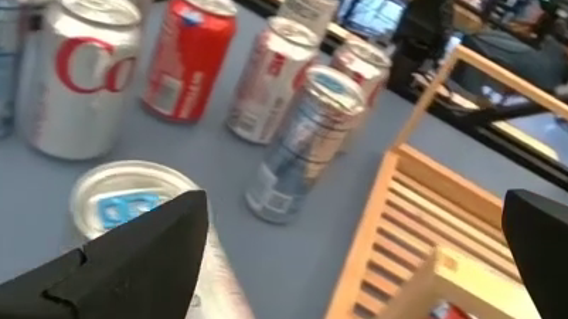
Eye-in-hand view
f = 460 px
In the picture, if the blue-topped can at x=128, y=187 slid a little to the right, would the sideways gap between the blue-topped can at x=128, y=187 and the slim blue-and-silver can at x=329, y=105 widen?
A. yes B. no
B
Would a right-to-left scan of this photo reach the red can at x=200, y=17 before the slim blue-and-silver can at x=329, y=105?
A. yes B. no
B
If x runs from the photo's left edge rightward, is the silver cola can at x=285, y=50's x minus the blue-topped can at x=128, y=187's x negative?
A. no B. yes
A
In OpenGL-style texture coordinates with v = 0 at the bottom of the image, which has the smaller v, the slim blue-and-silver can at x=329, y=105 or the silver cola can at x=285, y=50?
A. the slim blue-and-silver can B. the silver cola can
A
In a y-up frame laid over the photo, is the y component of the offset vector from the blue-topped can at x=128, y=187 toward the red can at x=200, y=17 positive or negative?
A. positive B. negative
A
